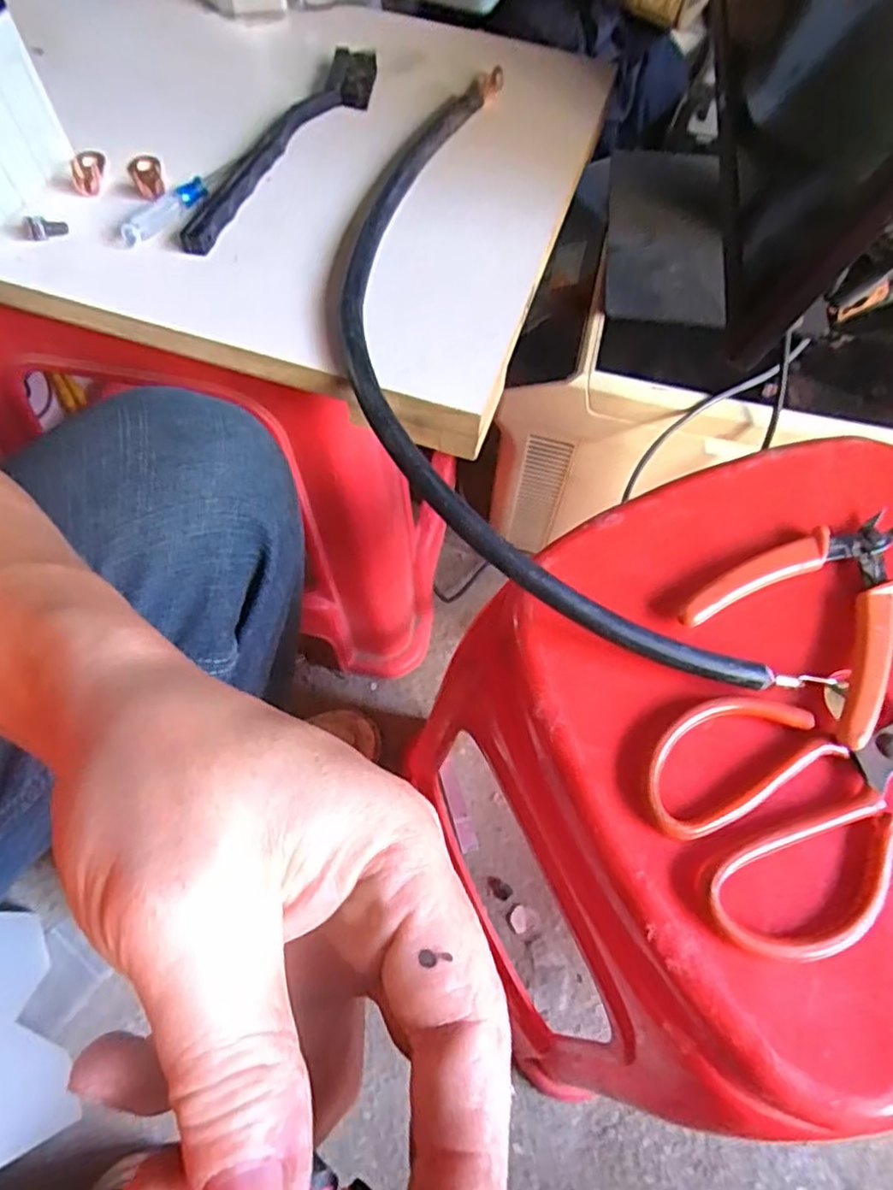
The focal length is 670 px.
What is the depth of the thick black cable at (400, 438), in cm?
33.0
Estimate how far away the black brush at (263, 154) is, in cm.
36.9
